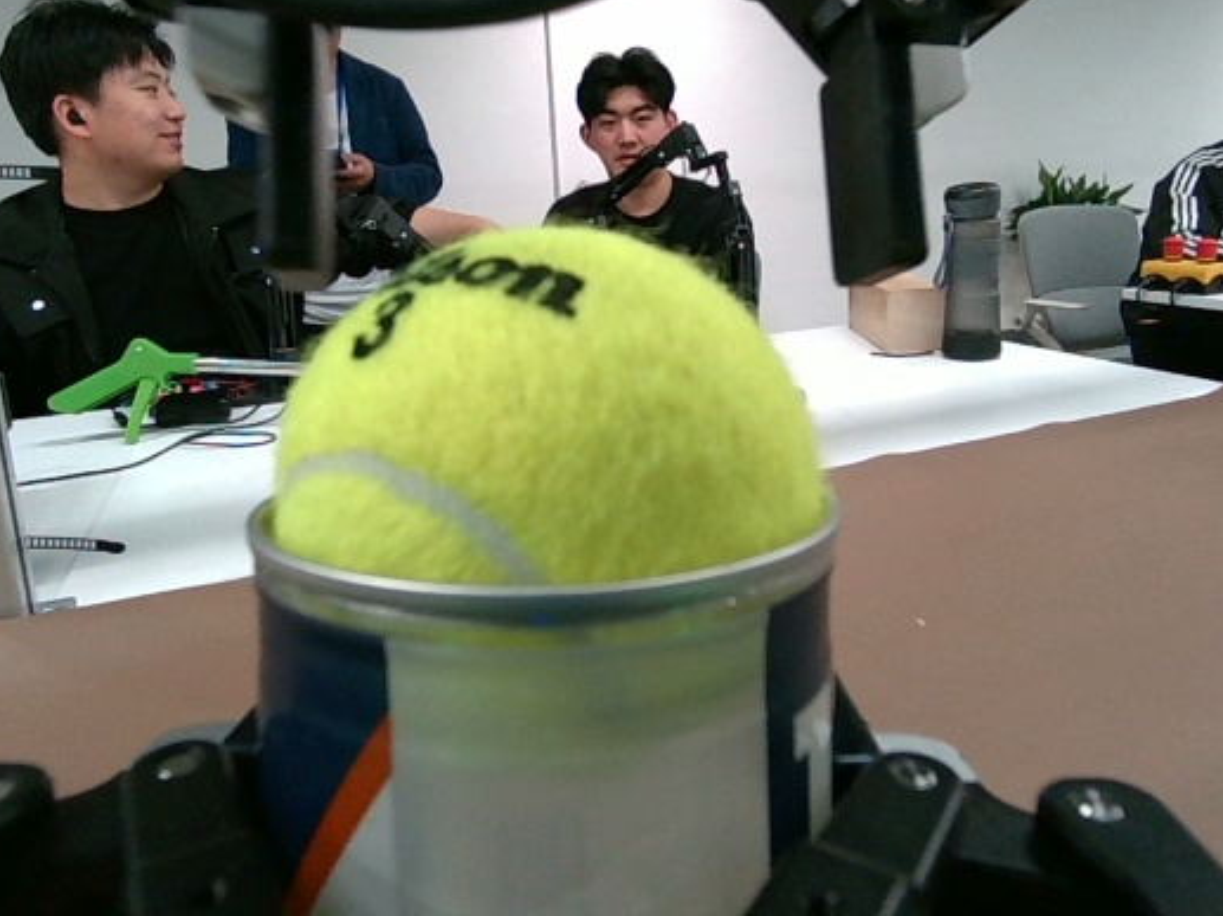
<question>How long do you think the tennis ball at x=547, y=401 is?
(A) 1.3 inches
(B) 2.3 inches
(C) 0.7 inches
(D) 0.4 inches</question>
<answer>(B) 2.3 inches</answer>
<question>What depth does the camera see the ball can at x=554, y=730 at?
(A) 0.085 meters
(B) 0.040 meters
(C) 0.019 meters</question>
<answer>(A) 0.085 meters</answer>
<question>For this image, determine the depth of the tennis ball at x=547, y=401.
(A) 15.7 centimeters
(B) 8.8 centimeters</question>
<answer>(B) 8.8 centimeters</answer>
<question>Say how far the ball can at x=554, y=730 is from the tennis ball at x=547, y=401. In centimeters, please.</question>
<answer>3.1 centimeters</answer>
